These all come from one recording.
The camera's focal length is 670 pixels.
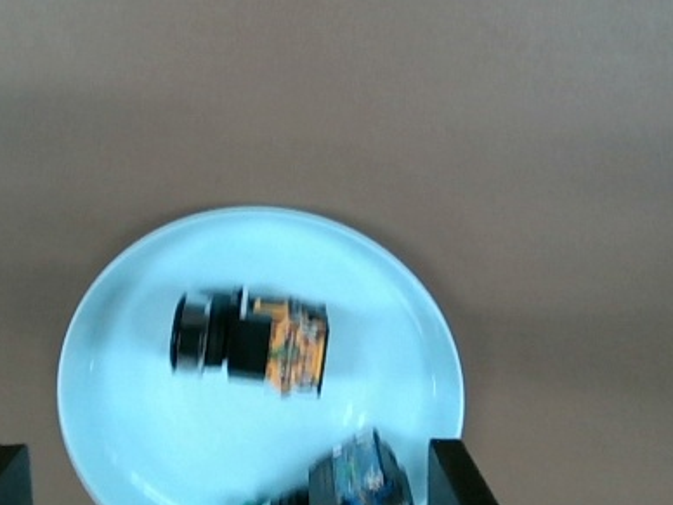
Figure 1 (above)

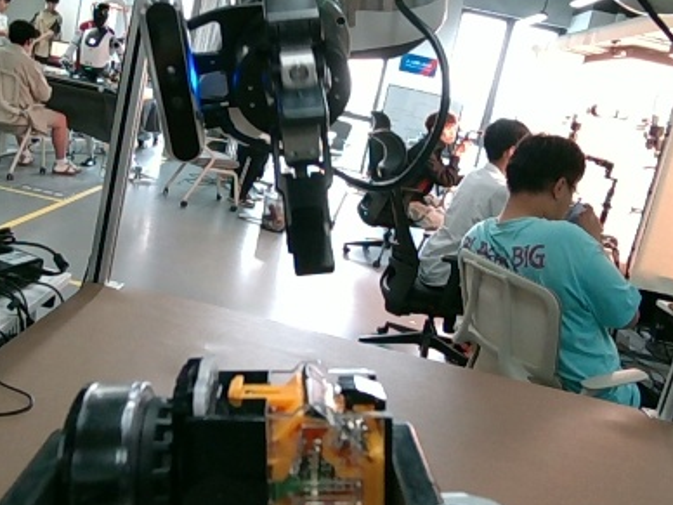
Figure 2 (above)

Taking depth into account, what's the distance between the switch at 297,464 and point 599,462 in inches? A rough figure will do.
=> 47 inches
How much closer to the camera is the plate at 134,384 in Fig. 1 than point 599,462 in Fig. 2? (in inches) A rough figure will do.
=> 35 inches
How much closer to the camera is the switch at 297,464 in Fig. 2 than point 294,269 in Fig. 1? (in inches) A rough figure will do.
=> 7 inches
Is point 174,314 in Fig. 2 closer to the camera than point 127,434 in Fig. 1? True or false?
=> False
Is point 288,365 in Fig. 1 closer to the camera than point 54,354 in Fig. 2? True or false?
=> True
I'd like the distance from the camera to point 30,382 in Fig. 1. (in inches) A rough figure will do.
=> 13 inches
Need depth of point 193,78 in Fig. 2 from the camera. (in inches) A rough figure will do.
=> 15 inches
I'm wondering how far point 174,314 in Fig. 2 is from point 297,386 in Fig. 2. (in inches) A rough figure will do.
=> 50 inches
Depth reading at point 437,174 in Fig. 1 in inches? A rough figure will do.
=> 12 inches
